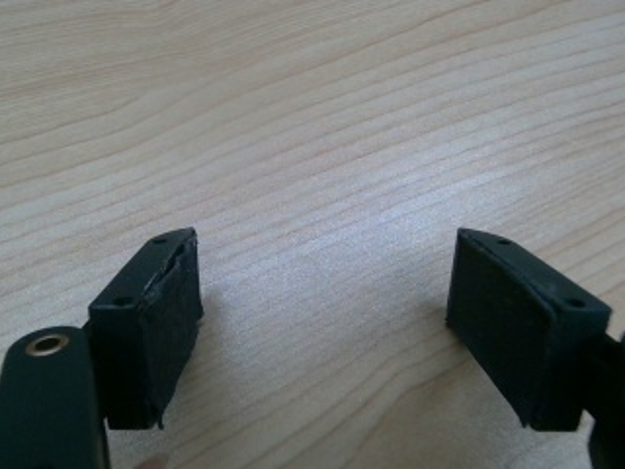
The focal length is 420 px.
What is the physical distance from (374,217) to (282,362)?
48 millimetres

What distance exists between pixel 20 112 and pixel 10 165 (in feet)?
0.074

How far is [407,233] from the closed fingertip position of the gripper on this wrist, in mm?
26

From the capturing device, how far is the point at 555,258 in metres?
0.120

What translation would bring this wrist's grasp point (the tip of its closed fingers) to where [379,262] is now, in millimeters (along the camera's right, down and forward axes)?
(16, 1, 2)

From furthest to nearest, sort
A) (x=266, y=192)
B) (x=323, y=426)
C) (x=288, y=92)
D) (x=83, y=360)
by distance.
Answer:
(x=288, y=92) > (x=266, y=192) > (x=323, y=426) > (x=83, y=360)

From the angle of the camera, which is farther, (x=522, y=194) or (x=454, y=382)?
(x=522, y=194)

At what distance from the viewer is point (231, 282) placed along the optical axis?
0.358 ft

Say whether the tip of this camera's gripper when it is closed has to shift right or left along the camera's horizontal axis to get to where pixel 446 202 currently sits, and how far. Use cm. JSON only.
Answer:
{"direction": "right", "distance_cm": 3.7}

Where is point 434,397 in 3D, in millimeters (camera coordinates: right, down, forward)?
(28, 37, 99)

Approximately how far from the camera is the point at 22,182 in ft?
0.392

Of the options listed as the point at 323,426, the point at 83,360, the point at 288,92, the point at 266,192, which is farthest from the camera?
the point at 288,92

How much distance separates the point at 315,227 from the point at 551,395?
0.228ft

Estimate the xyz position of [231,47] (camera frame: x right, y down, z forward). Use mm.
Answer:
(-30, -69, 154)

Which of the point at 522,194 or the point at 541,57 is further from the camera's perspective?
the point at 541,57

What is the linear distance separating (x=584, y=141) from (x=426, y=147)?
0.171ft

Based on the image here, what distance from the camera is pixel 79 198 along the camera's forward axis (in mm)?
118

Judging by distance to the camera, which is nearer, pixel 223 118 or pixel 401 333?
pixel 401 333

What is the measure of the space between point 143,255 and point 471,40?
148 millimetres

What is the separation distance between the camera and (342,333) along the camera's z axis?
0.344 ft

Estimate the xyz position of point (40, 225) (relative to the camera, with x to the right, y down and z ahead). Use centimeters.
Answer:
(-7.6, -0.2, 11.3)

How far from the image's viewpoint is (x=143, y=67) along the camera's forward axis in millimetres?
147

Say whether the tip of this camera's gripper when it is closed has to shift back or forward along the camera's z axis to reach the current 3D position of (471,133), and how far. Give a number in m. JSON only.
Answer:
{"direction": "forward", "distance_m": 0.028}

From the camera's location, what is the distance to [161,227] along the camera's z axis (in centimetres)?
11.5

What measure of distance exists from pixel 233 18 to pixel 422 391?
0.485ft

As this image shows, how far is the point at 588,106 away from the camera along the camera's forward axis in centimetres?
15.0

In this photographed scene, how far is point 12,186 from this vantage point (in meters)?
0.118
